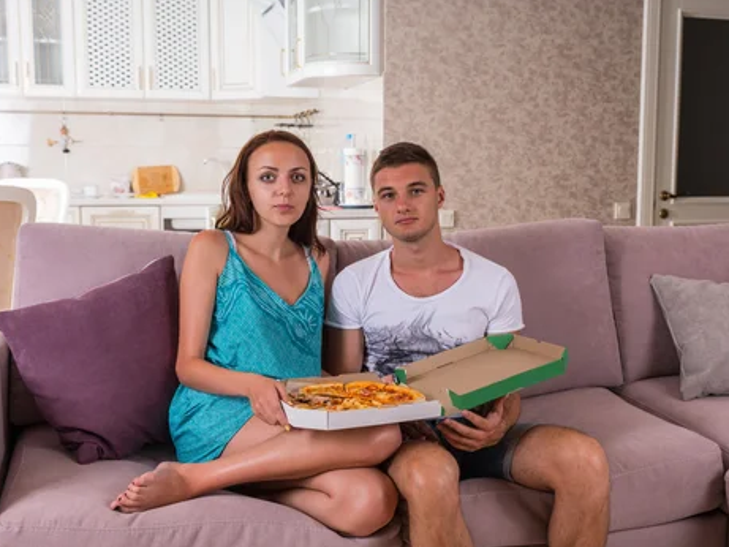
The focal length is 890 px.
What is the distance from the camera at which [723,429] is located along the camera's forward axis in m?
2.11

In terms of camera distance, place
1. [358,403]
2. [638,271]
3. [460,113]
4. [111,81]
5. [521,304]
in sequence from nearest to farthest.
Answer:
[358,403], [521,304], [638,271], [460,113], [111,81]

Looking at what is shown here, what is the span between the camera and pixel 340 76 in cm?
434

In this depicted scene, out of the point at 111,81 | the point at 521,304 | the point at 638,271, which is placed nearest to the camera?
the point at 521,304

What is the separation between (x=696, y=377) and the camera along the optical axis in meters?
2.35

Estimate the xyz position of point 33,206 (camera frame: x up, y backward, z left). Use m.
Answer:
(0.23, -3.12, 1.14)

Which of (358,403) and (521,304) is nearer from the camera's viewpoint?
(358,403)

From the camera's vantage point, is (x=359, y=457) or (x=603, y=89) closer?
(x=359, y=457)

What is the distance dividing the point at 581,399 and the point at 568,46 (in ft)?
8.33

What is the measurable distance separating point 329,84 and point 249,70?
870mm

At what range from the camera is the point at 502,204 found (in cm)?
439

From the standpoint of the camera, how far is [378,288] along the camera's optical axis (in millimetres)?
2050

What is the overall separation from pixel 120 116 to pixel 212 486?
14.4ft

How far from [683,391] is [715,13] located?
9.76ft

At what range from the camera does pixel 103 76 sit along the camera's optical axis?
5.43 m

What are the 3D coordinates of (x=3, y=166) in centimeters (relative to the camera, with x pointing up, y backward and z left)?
(65, -549, 219)

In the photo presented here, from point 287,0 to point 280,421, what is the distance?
3619 millimetres

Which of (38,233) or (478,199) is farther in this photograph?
(478,199)

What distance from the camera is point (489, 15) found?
168 inches

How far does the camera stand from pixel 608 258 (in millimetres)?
2609

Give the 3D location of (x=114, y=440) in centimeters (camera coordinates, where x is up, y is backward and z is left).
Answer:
(-36, -193, 53)

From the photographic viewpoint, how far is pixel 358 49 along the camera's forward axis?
13.8 feet

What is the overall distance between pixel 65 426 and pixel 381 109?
8.70ft
